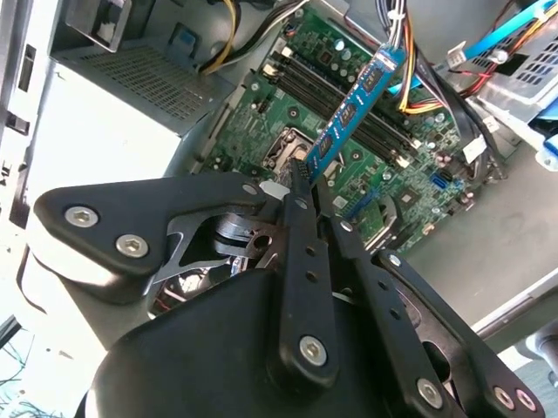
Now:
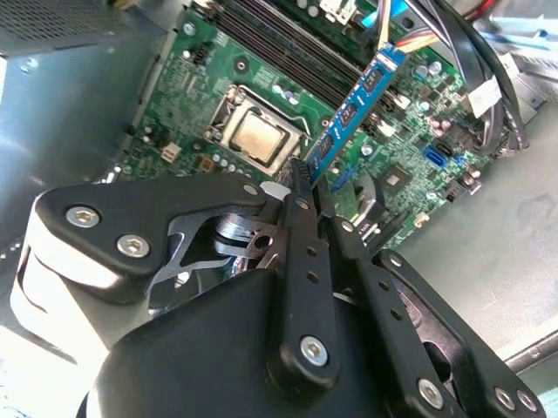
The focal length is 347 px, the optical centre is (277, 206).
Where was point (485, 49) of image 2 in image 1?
[473, 114]
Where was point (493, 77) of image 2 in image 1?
[479, 134]
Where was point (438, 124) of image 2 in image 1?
[442, 158]
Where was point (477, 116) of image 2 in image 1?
[469, 160]
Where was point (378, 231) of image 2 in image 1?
[395, 237]
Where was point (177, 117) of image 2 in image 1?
[239, 149]
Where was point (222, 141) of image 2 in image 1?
[275, 168]
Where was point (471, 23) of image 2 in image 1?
[464, 98]
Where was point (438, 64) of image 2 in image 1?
[441, 114]
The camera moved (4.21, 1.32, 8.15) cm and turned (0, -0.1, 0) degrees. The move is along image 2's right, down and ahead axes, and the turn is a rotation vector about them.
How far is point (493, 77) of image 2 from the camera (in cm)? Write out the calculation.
Same point in image 1: (479, 134)
Lens distortion: small
With the camera's turn undone = (479, 134) rotated by (0, 0.1, 0) degrees = (480, 134)
Parallax in y = 134 - 77 = 57 px
Pixels from centre = 134 - 206 = -72 px
Depth = (focal length * move down - pixels from centre * move ahead) / parallax = (347 * 1.32 - (-72) * 8.15) / 57 = (458.04 - (-586.8)) / 57 = 1044.84 / 57 = 18.3 cm
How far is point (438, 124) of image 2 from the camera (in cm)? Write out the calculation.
Same point in image 1: (442, 158)
Lens distortion: small
With the camera's turn undone = (442, 158) rotated by (0, 0.1, 0) degrees = (443, 158)
Parallax in y = 158 - 124 = 34 px
Pixels from centre = 158 - 206 = -48 px
Depth = (focal length * move down - pixels from centre * move ahead) / parallax = (347 * 1.32 - (-48) * 8.15) / 34 = (458.04 - (-391.2)) / 34 = 849.24 / 34 = 25.0 cm
